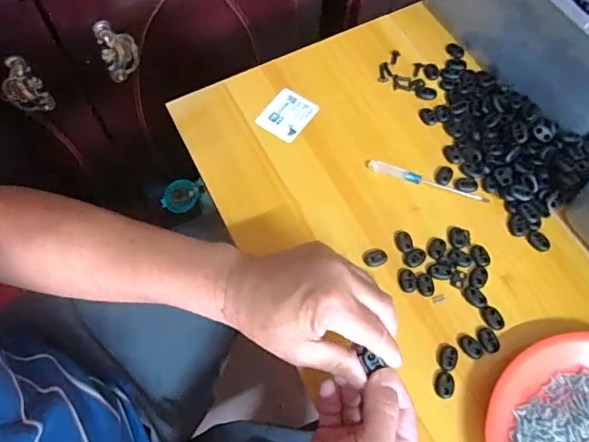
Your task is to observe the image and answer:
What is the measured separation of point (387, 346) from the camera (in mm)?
362

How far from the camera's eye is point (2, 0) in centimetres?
42.7

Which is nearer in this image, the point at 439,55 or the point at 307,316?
the point at 307,316

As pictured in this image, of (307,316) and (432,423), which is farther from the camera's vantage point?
(432,423)

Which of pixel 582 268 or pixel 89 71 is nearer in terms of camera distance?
pixel 582 268

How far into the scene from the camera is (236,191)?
50.6 centimetres

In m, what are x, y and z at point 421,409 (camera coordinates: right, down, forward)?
(0.105, 0.160, 0.435)

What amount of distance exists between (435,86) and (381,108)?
6.9 centimetres

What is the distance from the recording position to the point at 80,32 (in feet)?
1.634

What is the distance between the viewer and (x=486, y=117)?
1.781 ft

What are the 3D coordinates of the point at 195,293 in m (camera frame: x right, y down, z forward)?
(-0.075, 0.054, 0.360)

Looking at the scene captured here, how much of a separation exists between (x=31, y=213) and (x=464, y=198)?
0.407m

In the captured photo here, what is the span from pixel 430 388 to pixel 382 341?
4.65 inches

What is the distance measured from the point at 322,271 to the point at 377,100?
0.290m

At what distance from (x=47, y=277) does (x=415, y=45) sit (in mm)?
480

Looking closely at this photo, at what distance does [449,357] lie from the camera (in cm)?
45.4

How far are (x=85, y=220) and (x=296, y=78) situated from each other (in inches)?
12.32

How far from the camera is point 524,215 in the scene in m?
0.512

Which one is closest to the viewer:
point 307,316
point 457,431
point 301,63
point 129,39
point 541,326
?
point 307,316

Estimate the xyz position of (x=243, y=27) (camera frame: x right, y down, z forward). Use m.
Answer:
(-0.066, -0.244, 0.610)

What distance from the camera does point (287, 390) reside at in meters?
0.904

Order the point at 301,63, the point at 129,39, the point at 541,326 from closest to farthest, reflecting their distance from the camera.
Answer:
the point at 541,326 < the point at 129,39 < the point at 301,63

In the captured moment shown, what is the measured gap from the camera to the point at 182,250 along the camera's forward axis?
0.373m
